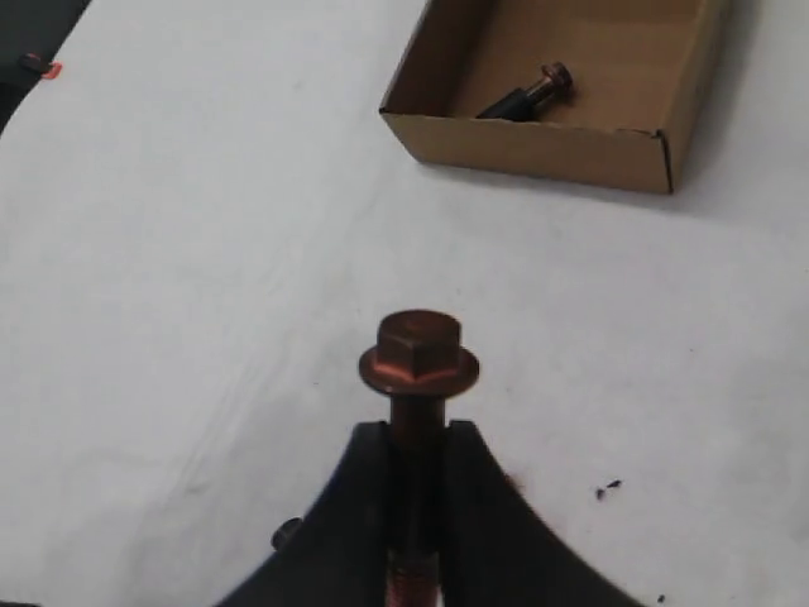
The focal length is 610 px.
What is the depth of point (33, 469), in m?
0.397
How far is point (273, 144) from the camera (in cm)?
43.4
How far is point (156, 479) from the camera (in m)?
0.356
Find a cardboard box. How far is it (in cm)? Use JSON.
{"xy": [531, 151], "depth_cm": 31.5}
